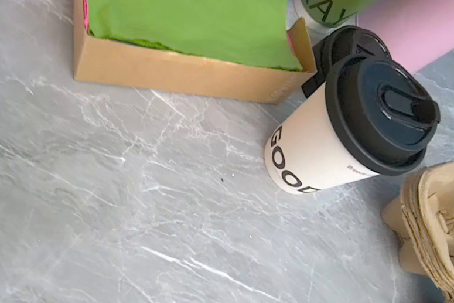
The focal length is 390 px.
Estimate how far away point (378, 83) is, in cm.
28.0
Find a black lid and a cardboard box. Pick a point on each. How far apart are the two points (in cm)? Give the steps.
Black lid: at (384, 112), depth ≈ 27.0 cm
Cardboard box: at (106, 60), depth ≈ 30.0 cm
Difference across the image ≈ 20.0 cm
Depth difference = 30.0 − 27.0 = 3.0 cm
Straight-line distance = √(difference across the image² + depth difference²) = √(20.0² + 3.0²) = 20.2 cm
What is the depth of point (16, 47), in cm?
31.3
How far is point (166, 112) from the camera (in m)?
0.347
